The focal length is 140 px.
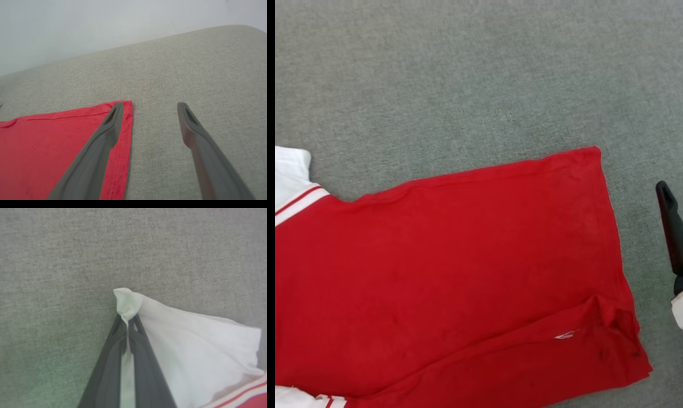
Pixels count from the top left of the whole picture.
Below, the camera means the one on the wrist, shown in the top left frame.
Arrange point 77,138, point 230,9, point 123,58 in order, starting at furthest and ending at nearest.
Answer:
point 230,9, point 123,58, point 77,138

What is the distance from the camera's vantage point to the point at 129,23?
48.8 centimetres

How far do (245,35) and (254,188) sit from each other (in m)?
0.314

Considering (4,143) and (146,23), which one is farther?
(146,23)

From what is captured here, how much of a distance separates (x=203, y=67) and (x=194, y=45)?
0.082m

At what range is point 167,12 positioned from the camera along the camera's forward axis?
1.493 ft

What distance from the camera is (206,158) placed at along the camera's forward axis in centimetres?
6.2

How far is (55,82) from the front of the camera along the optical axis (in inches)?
12.54

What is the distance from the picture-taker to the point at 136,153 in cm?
16.6

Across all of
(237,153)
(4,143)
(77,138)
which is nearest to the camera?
(237,153)

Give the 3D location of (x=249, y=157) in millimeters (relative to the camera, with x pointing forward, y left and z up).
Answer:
(132, -126, -63)

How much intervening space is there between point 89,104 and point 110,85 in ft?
0.173

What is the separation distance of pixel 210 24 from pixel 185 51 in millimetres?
321

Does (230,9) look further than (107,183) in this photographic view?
Yes

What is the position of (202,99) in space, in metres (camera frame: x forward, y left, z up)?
(0.190, -0.101, 0.000)

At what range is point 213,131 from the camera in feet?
0.518

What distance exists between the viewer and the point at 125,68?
286mm

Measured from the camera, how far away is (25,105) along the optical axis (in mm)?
287

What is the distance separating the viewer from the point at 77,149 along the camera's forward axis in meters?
0.187

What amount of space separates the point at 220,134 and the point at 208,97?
58mm

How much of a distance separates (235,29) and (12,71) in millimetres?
868

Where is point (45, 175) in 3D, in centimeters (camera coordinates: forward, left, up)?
(17.7, 10.8, -9.4)

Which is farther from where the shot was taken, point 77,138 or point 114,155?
point 77,138
